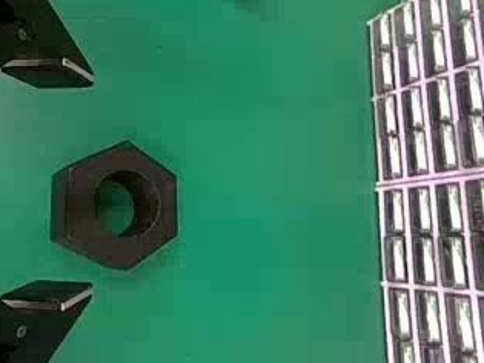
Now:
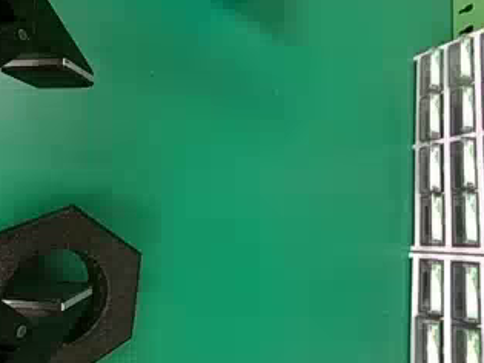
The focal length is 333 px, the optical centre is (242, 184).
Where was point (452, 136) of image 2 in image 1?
[402, 86]
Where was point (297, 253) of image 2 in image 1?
[285, 187]
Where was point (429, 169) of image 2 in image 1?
[386, 117]
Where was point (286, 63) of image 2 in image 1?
[261, 33]
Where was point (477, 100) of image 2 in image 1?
[419, 54]
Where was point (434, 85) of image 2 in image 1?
[384, 45]
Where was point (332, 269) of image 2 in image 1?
[314, 200]
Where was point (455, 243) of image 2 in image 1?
[410, 174]
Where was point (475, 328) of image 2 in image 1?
[429, 236]
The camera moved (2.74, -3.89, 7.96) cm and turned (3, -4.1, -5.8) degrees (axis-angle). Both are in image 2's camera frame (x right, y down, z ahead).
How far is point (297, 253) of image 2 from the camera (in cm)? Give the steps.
Match in image 1: (285, 187)
Lens distortion: small
Without the rotation = (285, 187) rotated by (-3, 4.1, 5.8) degrees = (308, 210)
Shift in y = 210 - 253 = -43 px
Pixels from centre = 210 - 184 = 26 px
Depth = (focal length × move down - pixels from centre × move ahead) / shift = (333 × (-3.89) - 26 × 7.96) / (-43) = (-1295.37 - 206.96) / (-43) = -1502.33 / (-43) = 34.9 cm
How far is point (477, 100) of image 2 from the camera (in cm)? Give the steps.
Match in image 1: (419, 54)
Lens distortion: small
Without the rotation = (419, 54) rotated by (-3, 4.1, 5.8) degrees = (459, 89)
Shift in x = 459 - 477 = -18 px
Pixels from centre = 459 - 242 = 217 px
Depth = (focal length × move right - pixels from centre × move ahead) / shift = (333 × 2.74 - 217 × 7.96) / (-18) = (912.42 - 1727.32) / (-18) = -814.9 / (-18) = 45.3 cm
